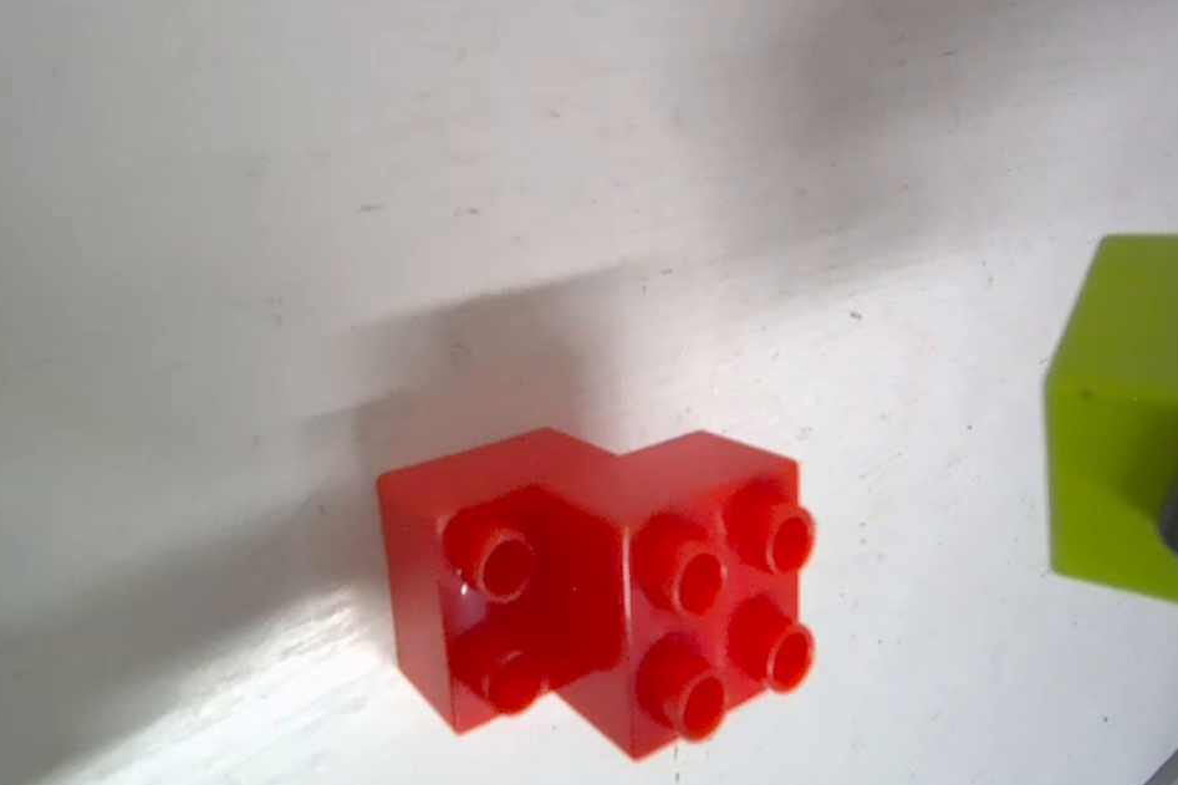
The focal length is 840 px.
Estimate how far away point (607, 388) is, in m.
0.140
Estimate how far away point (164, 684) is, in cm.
11.2
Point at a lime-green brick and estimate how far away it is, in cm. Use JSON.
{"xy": [1164, 346], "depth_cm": 10.0}
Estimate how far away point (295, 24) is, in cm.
10.4
